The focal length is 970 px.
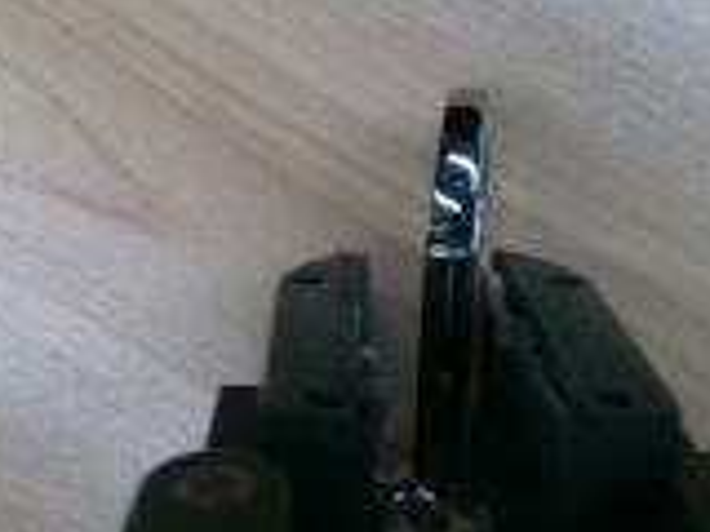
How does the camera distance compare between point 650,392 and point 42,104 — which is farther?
point 42,104

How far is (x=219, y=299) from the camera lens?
11.1 cm

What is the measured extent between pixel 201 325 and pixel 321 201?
0.020m

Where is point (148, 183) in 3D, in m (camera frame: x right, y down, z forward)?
(-0.024, -0.009, 0.110)

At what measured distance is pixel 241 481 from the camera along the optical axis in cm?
7.2

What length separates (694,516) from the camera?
0.225 ft

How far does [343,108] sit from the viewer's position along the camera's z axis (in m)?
0.109

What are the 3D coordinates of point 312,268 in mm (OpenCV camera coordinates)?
(-5, 0, 108)

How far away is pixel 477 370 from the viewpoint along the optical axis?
92 millimetres

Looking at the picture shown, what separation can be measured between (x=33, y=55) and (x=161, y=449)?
0.048 meters

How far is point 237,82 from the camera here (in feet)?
0.359

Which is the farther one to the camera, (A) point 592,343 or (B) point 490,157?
(B) point 490,157

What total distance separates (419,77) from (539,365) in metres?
0.041

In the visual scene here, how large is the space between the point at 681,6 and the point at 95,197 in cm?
6.9

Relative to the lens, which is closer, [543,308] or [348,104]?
[543,308]

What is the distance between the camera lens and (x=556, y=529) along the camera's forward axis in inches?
2.96

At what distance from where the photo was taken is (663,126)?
10.8 cm
